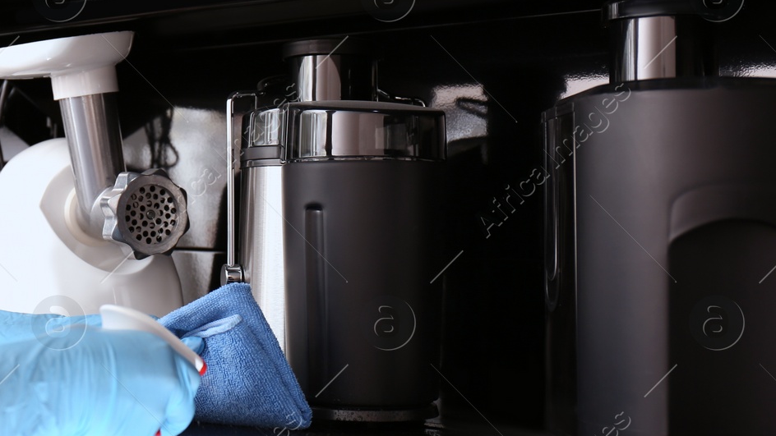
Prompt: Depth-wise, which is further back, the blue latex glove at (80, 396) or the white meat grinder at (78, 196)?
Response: the white meat grinder

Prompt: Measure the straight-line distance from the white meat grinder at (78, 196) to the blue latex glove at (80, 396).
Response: 44 cm

